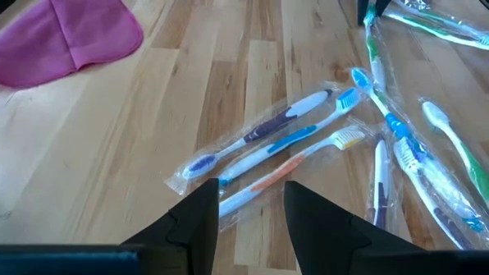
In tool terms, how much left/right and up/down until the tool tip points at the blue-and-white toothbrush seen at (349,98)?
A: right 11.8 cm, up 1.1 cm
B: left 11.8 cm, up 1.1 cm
A
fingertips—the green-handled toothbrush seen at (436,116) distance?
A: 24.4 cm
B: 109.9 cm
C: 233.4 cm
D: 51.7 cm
A
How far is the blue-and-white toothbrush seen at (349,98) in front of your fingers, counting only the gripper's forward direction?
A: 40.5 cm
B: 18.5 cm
B
